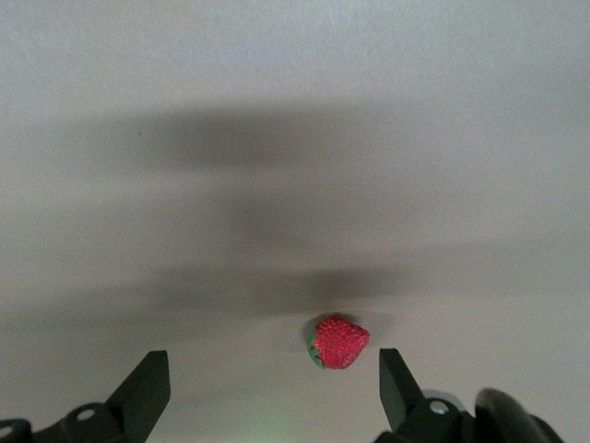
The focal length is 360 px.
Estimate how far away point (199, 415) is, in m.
0.273
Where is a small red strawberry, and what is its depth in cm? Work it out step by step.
Location: (338, 341)
Opposite edges: (320, 367), (350, 323)
Size in the image = √((350 − 320)² + (367 − 323)²) = 53 px
Physical size ≈ 3.2 cm
Depth = focal length × physical size / size in the image = 360 × 3.2 / 53 = 21.7 cm
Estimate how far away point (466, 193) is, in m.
0.192
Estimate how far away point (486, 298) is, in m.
0.222
